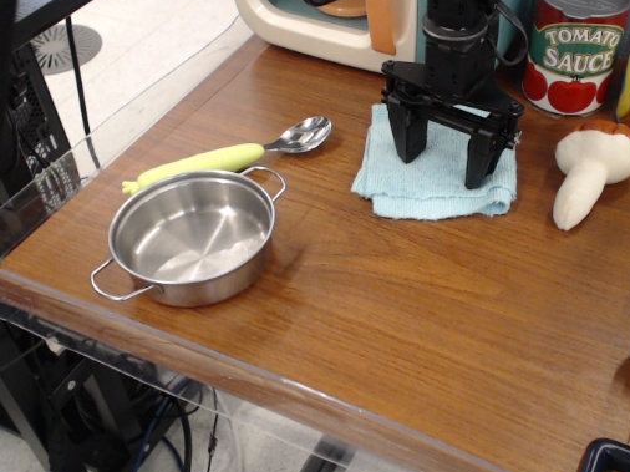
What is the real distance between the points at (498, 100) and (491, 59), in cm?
3.5
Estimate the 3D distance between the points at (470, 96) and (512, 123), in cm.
3.2
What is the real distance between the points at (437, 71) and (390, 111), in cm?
5.1
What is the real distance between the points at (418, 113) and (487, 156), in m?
0.057
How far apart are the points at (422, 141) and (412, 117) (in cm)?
3.3
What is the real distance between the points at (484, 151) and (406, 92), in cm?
6.7
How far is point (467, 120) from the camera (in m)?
0.490
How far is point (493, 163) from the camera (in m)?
0.520
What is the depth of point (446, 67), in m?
0.465
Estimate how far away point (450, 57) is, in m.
0.459
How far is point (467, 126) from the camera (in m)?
0.494
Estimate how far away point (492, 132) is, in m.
0.476
